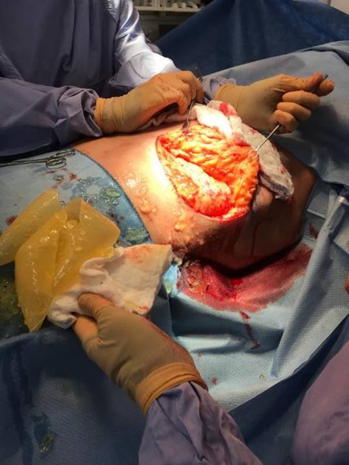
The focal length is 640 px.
- I want to know how far pixel (261, 302) is from the camera. Tell me briefly.
- 0.984 m.
- Does the beige latex glove at (133, 350) lie farther from the camera than pixel (307, 227)? Yes or no?
- no
- Distance between the beige latex glove at (133, 350) and pixel (307, 227) please
Tell me briefly.
- 0.430 m or so.
- Need depth of pixel (201, 162) from the camera. Tell me briefly.
- Around 0.964 m.
